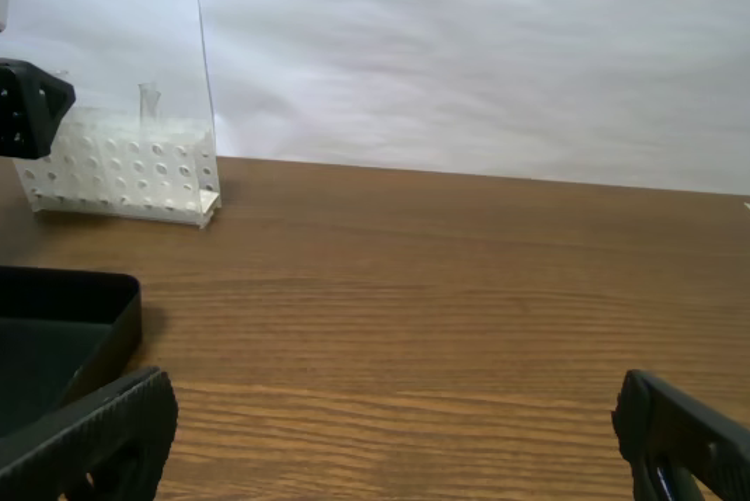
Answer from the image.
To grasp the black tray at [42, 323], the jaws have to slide left.
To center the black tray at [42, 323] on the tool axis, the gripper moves 26.3 centimetres left and 13.1 centimetres down.
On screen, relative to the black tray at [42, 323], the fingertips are lower.
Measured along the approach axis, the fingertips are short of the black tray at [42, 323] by 19.2 centimetres.
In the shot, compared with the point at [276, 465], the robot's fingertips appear higher.
